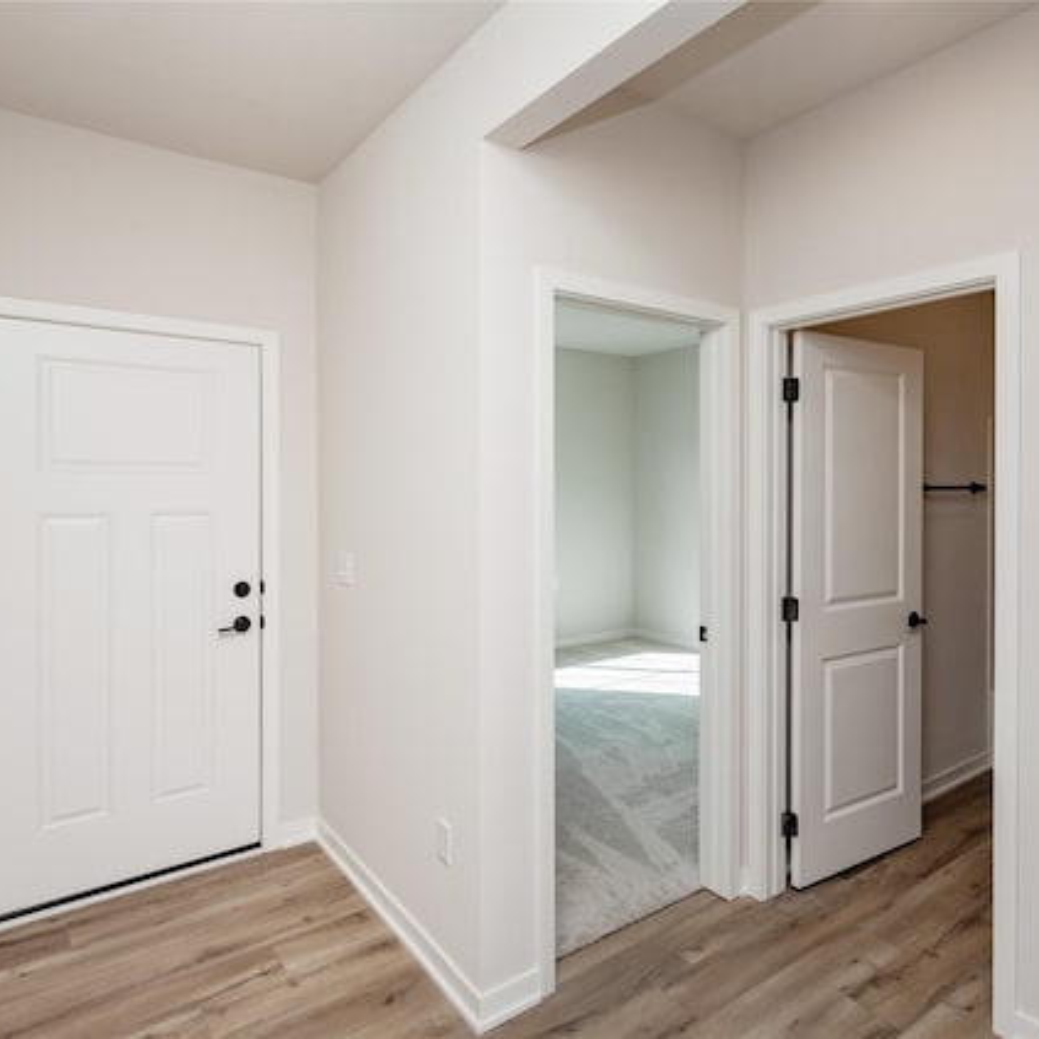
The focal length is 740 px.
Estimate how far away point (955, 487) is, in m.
3.63
